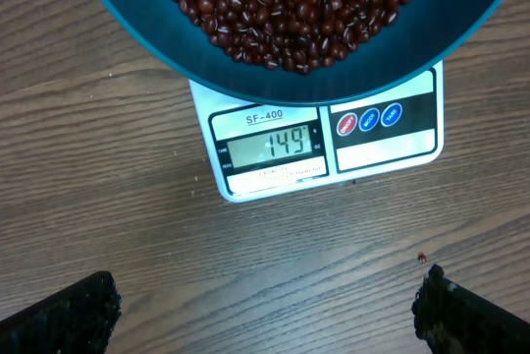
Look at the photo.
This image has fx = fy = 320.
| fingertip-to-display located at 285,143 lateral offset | 7 mm to the right |
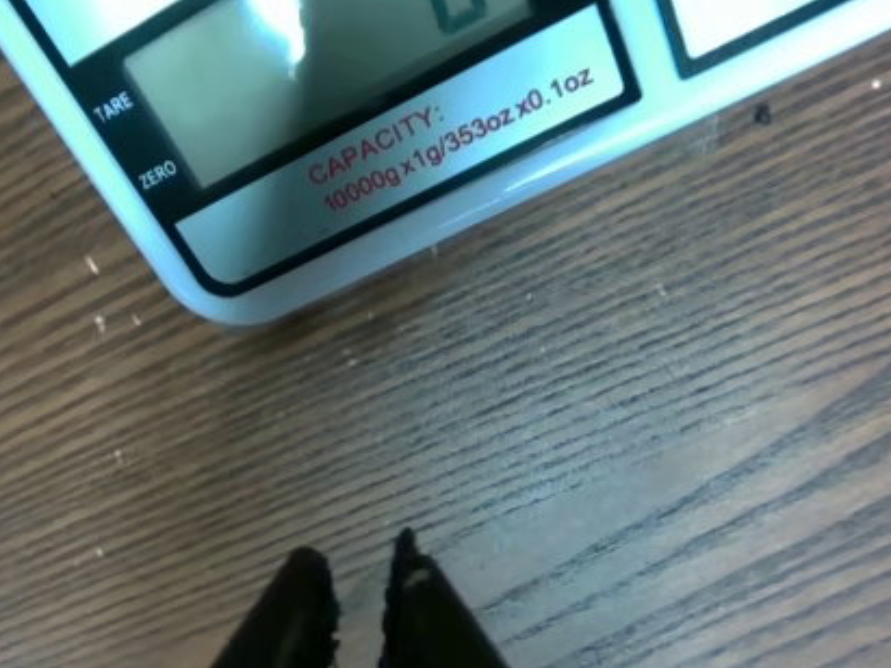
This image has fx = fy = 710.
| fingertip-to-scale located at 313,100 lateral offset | 7 mm to the left |
